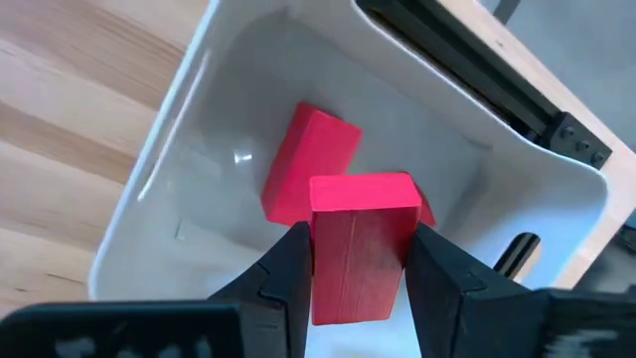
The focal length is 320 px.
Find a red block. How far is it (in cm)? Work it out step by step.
Location: (365, 205)
Edge pixels: (314, 249), (407, 248)
Size in the image = √((407 - 314)² + (249 - 248)²) = 93 px
True size ≈ 2.7 cm
Depth = focal length · true size / size in the image = 320 · 2.7 / 93 = 9.3 cm
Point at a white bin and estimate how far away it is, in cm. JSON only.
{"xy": [281, 53], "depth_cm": 17.0}
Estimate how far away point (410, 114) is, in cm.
20.3
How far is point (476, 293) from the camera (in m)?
0.06
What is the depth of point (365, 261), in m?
0.10
